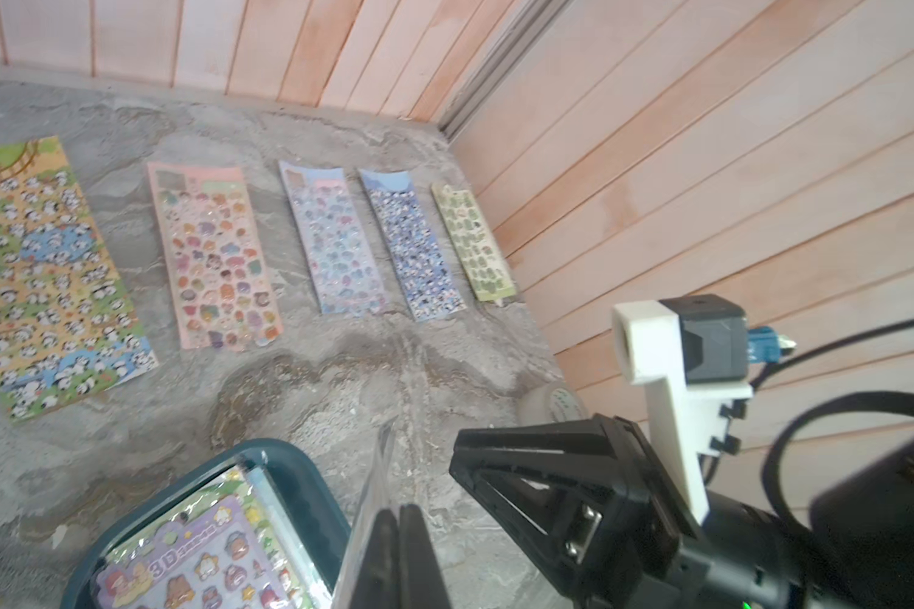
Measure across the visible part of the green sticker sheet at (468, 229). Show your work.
True size ≈ 19.0 cm
Edges: (450, 187), (499, 300)
Size in the image = √((499 - 450)² + (300 - 187)²) = 123 px
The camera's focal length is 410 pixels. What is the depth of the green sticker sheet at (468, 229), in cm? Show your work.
Depth = focal length · true size / size in the image = 410 · 19.0 / 123 = 63.3 cm
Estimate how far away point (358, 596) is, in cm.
6.8
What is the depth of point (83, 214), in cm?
34.7
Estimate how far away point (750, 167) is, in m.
0.491
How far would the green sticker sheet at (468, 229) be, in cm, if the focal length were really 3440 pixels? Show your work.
Depth = focal length · true size / size in the image = 3440 · 19.0 / 123 = 531.4 cm
